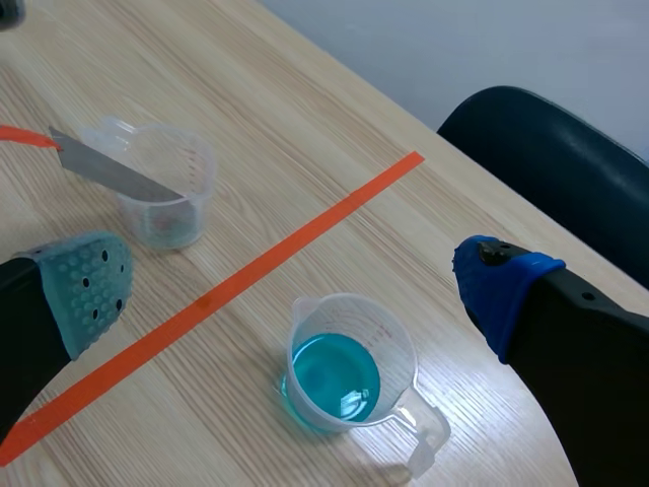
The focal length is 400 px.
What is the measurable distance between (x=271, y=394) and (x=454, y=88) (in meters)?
1.061

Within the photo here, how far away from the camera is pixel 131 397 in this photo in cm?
30.5

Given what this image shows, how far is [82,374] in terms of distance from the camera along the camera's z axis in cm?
30.7

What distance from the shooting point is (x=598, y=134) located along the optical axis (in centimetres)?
55.3

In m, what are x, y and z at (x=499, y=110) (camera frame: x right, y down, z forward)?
(0.245, -0.191, 0.573)

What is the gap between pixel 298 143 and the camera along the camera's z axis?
0.509 m

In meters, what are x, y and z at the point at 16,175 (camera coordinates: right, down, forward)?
(-0.316, -0.067, 0.394)

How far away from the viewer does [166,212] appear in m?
0.319

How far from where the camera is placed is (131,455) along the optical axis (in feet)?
0.932

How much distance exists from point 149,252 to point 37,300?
318mm

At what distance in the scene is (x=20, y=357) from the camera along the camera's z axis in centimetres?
7.7

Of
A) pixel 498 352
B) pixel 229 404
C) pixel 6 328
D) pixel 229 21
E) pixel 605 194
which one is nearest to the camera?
pixel 6 328

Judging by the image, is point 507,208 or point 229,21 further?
point 229,21

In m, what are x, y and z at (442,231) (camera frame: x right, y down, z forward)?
(0.135, -0.011, 0.479)

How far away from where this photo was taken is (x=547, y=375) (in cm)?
8.2

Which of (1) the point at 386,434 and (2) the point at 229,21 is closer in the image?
(1) the point at 386,434

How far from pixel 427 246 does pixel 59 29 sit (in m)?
0.568

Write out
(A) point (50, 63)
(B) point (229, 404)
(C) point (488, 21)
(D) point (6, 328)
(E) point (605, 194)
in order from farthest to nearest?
(C) point (488, 21), (E) point (605, 194), (A) point (50, 63), (B) point (229, 404), (D) point (6, 328)

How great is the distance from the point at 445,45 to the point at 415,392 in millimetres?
947

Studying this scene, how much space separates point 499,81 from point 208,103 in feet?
3.068

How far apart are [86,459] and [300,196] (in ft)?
1.010

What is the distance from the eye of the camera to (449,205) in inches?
19.98

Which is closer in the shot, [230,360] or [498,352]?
[498,352]
